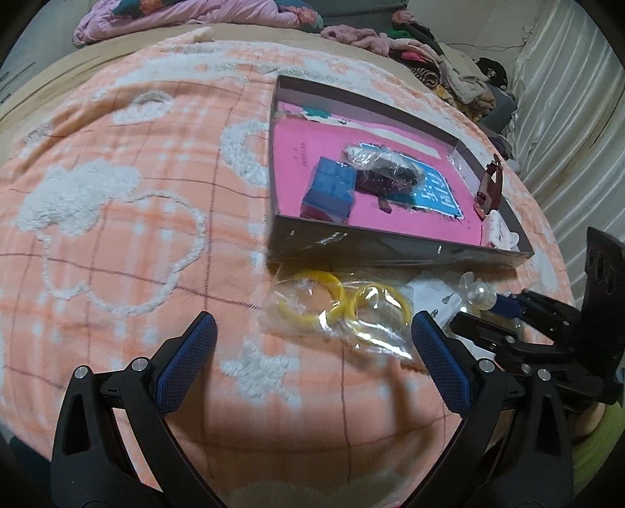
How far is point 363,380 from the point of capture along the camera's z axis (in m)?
0.12

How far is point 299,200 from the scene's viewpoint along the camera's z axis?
16.8cm

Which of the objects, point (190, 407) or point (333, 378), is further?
point (333, 378)

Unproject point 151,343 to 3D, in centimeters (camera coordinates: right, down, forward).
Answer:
(-8.1, 4.8, 9.5)

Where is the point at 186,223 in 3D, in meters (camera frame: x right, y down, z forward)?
(-0.077, -0.016, 0.133)

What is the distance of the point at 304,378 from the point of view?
0.371 feet

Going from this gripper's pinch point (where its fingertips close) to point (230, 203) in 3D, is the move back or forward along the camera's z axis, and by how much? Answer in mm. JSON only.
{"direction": "forward", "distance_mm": 24}

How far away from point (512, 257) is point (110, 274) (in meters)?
0.33

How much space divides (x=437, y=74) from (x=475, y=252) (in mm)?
1730

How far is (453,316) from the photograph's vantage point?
0.487 ft

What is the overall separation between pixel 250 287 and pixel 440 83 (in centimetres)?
187.2

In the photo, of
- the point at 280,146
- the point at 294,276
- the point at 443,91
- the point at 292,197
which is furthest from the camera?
the point at 443,91

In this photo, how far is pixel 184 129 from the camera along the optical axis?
0.597 feet

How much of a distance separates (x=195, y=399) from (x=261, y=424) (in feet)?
0.12

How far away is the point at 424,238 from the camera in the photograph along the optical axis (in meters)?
0.13

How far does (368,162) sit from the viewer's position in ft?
0.60

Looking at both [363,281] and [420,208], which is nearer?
[363,281]

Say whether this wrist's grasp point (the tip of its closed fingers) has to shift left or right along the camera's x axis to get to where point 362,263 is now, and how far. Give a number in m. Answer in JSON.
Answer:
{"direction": "right", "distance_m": 0.032}

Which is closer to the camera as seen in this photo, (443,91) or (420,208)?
(420,208)

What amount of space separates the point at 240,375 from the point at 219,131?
199mm

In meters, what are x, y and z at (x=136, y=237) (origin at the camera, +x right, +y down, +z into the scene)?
(-0.105, -0.007, 0.116)

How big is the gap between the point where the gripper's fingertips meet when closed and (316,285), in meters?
0.02

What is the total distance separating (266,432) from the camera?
0.306 ft

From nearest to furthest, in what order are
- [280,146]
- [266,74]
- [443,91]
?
[280,146]
[266,74]
[443,91]

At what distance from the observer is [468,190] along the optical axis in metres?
0.29

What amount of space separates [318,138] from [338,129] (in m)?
0.04

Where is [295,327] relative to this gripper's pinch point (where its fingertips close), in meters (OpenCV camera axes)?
(-0.009, 0.008, -0.005)
